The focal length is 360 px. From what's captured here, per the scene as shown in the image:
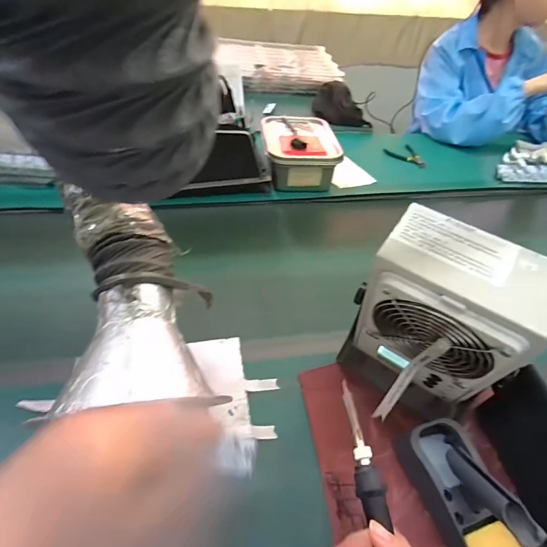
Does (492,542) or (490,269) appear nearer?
(490,269)

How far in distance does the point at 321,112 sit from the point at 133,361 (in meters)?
1.024

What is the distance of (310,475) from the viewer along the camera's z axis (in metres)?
0.396

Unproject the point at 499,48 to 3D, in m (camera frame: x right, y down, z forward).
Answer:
(0.723, -0.720, 1.137)

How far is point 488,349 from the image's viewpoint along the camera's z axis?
29.9 cm

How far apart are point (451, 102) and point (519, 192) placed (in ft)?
1.188

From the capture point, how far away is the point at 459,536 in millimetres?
345

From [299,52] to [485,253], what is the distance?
54.83 inches

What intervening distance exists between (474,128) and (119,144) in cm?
118.5

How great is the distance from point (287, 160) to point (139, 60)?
2.252 feet

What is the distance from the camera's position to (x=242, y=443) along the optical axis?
0.264m

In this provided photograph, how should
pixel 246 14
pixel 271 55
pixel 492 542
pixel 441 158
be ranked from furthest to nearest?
pixel 246 14
pixel 271 55
pixel 441 158
pixel 492 542

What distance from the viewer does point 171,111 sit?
12.4cm

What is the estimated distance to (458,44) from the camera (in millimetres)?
1124

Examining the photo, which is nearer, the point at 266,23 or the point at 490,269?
the point at 490,269

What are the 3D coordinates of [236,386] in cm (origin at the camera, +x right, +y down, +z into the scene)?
(-4.7, 14.6, 45.8)

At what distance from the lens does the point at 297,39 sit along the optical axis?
212.1 centimetres

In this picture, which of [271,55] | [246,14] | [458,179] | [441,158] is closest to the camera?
[458,179]

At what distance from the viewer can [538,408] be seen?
0.381 m

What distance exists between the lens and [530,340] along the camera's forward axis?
0.280 m

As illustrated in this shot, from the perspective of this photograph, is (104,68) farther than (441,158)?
No

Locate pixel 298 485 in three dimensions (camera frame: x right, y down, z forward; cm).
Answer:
(2.7, 23.3, 39.0)

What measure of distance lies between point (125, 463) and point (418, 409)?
0.405 m
